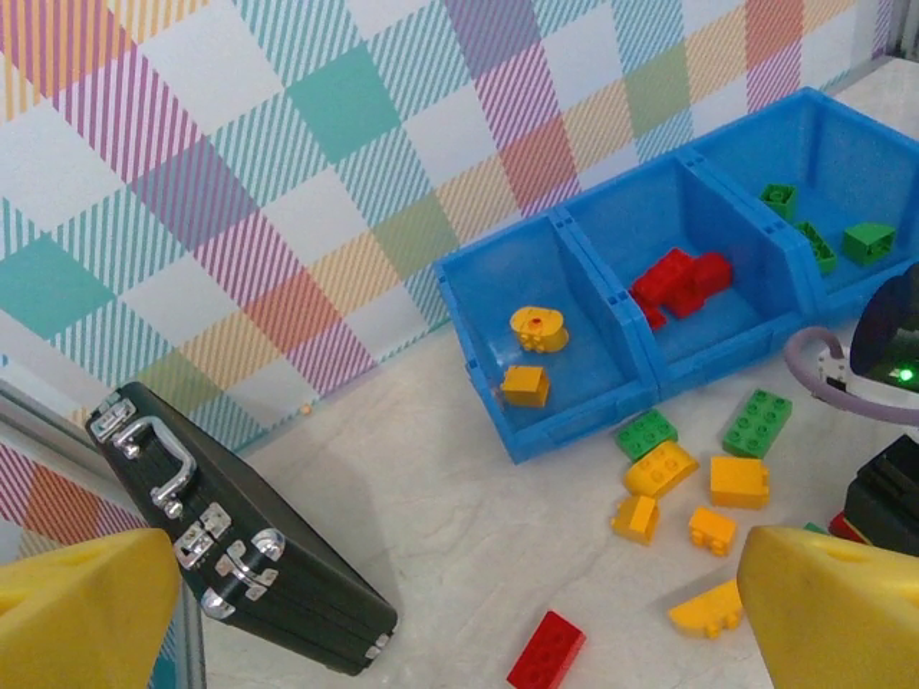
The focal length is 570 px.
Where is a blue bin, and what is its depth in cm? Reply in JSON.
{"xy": [532, 264], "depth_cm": 66.3}
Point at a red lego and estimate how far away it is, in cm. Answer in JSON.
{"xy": [543, 663], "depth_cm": 43.3}
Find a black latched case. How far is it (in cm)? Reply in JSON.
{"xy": [263, 574], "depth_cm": 36.5}
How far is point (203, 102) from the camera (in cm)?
51.4
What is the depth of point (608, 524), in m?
0.51
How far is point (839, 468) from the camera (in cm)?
46.5
